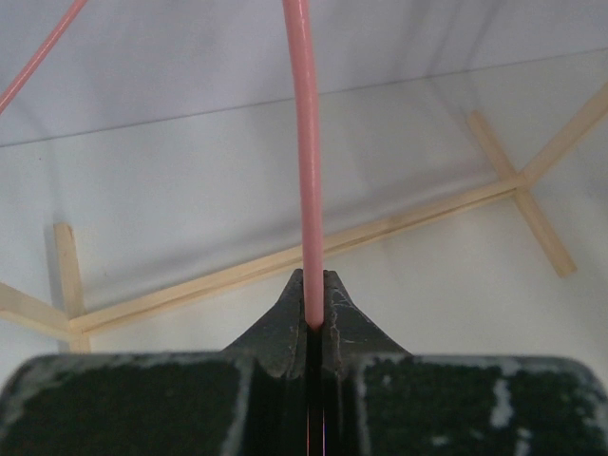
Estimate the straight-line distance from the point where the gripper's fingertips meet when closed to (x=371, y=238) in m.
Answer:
0.39

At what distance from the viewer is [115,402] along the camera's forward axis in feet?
0.10

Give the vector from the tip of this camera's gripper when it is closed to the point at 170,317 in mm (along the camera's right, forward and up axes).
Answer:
(-163, 341, -88)

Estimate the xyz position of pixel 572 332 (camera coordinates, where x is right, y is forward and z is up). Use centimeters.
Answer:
(34.1, 50.0, -13.4)

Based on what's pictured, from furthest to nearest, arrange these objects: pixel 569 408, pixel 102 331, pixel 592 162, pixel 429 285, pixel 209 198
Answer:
pixel 592 162 > pixel 209 198 > pixel 429 285 > pixel 102 331 > pixel 569 408

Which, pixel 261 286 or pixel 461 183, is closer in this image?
pixel 261 286

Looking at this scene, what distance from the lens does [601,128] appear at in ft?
2.09

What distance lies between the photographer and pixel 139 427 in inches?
1.21

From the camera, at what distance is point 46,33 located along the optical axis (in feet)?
1.43

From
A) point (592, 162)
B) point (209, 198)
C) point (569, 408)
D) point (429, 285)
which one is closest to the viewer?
point (569, 408)

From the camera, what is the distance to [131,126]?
592mm

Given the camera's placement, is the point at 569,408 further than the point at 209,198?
No

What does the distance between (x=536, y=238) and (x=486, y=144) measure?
157mm

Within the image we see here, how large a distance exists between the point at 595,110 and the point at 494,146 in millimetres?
184

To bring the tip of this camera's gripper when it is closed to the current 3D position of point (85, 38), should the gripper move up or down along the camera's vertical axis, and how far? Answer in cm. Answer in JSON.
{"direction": "up", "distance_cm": 22.5}

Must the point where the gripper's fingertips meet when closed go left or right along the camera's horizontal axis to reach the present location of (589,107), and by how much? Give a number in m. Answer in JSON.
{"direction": "right", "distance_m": 0.299}

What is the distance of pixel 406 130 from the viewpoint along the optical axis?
617 millimetres

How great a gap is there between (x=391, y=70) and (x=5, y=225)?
22.67 inches

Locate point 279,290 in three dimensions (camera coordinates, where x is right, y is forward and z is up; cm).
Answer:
(-2.9, 50.8, -7.7)

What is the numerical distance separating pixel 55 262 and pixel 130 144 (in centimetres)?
18.4

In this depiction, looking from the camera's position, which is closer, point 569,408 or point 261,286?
point 569,408

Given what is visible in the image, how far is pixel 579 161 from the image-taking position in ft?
2.00

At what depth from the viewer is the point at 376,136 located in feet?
2.00

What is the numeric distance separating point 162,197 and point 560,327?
0.54m

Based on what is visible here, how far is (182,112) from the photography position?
23.40 inches

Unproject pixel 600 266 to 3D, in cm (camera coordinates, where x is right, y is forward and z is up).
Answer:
(40.8, 53.8, -5.3)

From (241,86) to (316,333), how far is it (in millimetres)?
544
